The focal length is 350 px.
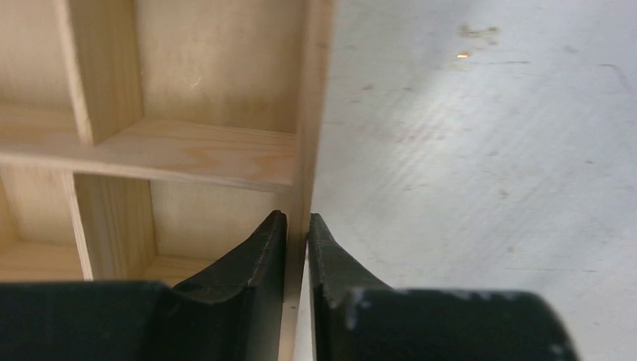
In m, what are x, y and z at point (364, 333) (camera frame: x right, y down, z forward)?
(0.004, 0.013, 0.031)

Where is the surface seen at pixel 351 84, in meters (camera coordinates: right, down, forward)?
(0.014, -0.040, 0.149)

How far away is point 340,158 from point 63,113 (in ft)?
0.402

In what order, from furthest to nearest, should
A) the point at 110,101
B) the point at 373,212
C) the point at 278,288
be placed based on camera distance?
the point at 373,212 → the point at 110,101 → the point at 278,288

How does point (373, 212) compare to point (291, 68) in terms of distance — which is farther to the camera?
point (373, 212)

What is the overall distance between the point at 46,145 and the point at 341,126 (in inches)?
4.48

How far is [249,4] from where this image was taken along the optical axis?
5.31 inches

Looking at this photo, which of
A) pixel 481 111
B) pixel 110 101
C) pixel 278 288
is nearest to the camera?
pixel 278 288

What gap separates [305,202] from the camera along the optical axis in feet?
0.405

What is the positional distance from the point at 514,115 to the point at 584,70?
30mm

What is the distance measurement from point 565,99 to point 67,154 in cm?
19.6

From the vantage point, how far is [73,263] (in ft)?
0.568

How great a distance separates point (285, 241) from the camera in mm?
125

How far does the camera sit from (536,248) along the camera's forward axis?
183 mm

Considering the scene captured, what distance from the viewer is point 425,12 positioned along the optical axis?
13.6 centimetres

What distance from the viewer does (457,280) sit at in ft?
0.634

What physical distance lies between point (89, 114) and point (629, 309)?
283 millimetres

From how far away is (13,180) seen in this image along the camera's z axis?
166 mm

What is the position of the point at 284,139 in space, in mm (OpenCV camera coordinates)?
(-14, -17, 149)

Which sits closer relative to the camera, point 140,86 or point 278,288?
point 278,288

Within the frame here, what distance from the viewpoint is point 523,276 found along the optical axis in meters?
0.191

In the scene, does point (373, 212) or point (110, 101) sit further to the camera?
point (373, 212)

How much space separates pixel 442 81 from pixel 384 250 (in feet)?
0.288
